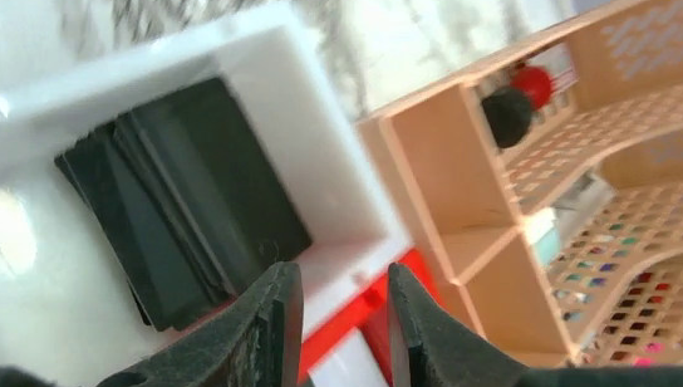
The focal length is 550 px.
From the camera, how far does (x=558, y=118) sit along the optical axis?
1.549ft

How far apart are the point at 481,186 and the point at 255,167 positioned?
0.12 m

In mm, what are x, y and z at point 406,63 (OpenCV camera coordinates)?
(45, -90, 378)

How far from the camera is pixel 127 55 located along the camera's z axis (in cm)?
18.3

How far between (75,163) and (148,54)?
68mm

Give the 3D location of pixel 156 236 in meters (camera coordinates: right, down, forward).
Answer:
(-0.080, 0.019, 0.238)

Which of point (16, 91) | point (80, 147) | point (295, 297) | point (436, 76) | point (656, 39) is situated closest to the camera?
point (295, 297)

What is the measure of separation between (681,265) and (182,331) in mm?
449

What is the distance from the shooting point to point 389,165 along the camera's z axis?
0.24 meters

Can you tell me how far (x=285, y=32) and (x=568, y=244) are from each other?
30.9cm

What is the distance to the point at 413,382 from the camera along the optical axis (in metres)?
0.08

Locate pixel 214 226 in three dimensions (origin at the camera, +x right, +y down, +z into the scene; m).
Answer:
(-0.057, 0.015, 0.248)

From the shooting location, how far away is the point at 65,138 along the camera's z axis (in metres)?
0.23

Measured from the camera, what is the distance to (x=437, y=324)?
0.10 m

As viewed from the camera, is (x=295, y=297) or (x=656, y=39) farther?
(x=656, y=39)

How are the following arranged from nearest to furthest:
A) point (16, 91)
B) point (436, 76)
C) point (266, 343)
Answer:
point (266, 343), point (16, 91), point (436, 76)

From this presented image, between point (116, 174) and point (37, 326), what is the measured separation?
6.8 cm

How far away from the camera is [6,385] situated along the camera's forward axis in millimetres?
36

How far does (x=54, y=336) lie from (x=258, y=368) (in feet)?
0.55

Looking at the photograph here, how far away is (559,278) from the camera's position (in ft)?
1.26

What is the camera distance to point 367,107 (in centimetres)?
35.0

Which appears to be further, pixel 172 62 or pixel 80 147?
pixel 80 147

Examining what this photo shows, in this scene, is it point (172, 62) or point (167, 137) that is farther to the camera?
point (167, 137)
